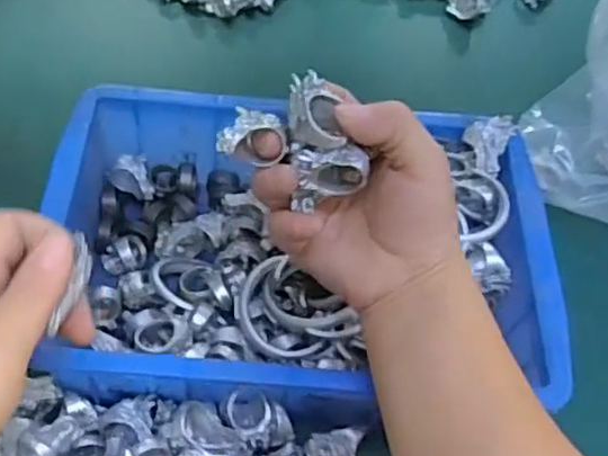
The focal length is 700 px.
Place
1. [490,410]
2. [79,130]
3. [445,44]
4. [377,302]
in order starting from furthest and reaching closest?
[445,44], [79,130], [377,302], [490,410]

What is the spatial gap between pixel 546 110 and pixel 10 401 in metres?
0.493

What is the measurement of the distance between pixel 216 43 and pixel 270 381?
0.376 m

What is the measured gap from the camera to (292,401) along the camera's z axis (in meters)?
0.399

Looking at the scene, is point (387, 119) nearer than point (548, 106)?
Yes

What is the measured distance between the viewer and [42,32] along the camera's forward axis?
2.056 feet

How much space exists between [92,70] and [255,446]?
1.286 ft

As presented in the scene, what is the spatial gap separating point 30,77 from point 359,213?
38.1 centimetres

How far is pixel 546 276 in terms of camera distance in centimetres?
42.2

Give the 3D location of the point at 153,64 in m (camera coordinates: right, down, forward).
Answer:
(-0.135, -0.146, 0.627)

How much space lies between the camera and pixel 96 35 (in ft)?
2.091

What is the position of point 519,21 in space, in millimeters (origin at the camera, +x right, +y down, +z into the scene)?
(200, -191, 698)

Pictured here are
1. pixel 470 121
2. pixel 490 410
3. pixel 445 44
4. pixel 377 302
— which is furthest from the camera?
pixel 445 44

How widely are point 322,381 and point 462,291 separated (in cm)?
8.4

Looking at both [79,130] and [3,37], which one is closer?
[79,130]

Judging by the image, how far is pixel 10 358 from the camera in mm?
241

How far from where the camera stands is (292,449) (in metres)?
0.387

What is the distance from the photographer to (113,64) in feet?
2.044

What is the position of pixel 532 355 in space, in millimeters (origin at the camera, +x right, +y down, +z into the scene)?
(128, 73, 404)

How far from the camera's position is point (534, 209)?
0.448 metres

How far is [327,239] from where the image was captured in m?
0.354

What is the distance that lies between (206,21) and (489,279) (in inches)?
14.65

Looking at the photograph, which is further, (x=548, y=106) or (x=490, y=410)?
(x=548, y=106)
